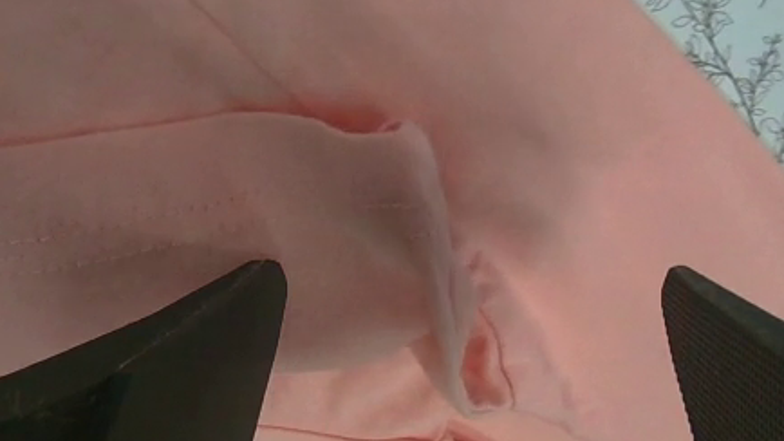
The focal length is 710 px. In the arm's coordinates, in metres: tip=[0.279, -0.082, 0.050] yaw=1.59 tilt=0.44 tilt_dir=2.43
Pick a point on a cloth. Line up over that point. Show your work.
Cloth: at (244, 11)
Going straight down, the gripper lands at: (439, 223)
Gap right in the picture ≈ -0.036 m
Gap up in the picture ≈ 0.050 m
Picture right, in the arm's axes = (cos(yaw), sin(yaw)) = (cos(1.59), sin(1.59)) = (-0.019, 1.000)
Picture up, in the arm's axes = (-sin(yaw), cos(yaw)) = (-1.000, -0.019)
Move = gap right × picture right + gap up × picture up = -0.036 × (-0.019, 1.000) + 0.050 × (-1.000, -0.019) = (-0.049, -0.037) m
Target = tip + move = (0.279, -0.082) + (-0.049, -0.037) = (0.230, -0.119) m
Length of the move = √((-0.049)² + (-0.037)²) = 0.061 m
Lined up before moving (within 0.02 m)? 0.061 ≥ 0.02, so no
